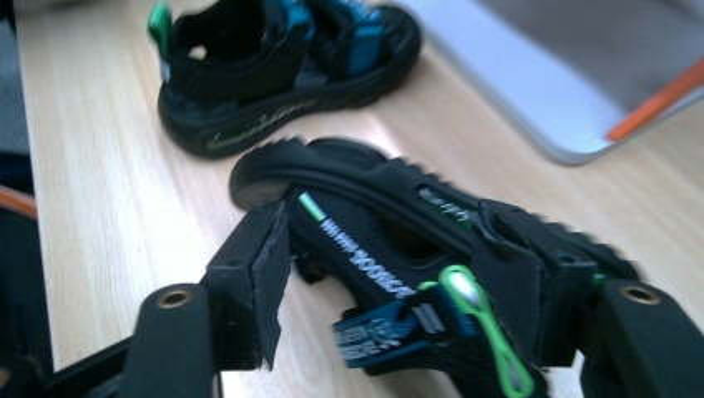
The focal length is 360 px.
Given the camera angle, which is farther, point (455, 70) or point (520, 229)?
point (455, 70)

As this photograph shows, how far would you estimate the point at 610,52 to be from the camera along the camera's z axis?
27.7 cm

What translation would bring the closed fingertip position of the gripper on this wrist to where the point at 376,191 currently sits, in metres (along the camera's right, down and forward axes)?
(0.001, -0.009, 0.026)

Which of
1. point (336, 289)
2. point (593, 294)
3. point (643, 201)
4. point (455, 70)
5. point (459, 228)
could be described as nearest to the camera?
point (593, 294)

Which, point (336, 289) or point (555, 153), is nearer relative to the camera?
point (336, 289)

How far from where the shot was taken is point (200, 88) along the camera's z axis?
0.199 metres

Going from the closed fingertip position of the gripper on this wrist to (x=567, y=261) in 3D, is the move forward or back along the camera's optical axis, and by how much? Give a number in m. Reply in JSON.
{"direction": "back", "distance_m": 0.043}

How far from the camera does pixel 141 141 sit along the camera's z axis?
10.00 inches

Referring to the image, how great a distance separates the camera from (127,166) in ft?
0.798

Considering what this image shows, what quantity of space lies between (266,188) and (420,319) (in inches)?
3.25

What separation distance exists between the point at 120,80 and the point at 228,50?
11.4cm

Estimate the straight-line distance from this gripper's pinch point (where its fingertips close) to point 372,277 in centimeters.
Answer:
3.1

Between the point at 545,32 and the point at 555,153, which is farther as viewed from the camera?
the point at 545,32

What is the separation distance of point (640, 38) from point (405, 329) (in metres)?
0.313

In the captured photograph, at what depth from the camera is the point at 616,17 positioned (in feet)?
0.978

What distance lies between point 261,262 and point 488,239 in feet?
0.177

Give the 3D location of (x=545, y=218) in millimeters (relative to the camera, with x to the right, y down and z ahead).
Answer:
(118, 12, 219)

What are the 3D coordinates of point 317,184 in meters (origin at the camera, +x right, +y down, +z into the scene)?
(-0.013, -0.005, 0.142)

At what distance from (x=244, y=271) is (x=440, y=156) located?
0.649 feet

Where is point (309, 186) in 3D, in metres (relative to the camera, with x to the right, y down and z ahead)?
(-0.017, -0.005, 0.144)

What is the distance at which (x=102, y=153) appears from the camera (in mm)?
250

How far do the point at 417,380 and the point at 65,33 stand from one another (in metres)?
0.395

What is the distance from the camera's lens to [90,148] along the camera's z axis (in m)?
0.252

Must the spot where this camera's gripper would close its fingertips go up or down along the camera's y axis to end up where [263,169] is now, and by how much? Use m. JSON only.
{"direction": "up", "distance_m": 0.019}

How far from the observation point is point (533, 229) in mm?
81

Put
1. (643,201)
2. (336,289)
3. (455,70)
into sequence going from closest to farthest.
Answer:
(336,289)
(643,201)
(455,70)

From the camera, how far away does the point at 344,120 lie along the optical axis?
0.261 m
